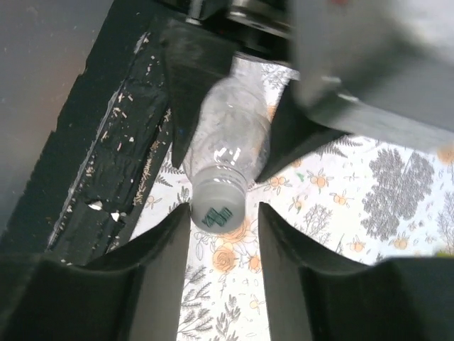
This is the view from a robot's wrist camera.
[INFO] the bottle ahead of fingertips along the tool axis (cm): 3.2
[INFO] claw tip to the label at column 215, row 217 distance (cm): 0.7
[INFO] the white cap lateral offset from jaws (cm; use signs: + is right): -0.3
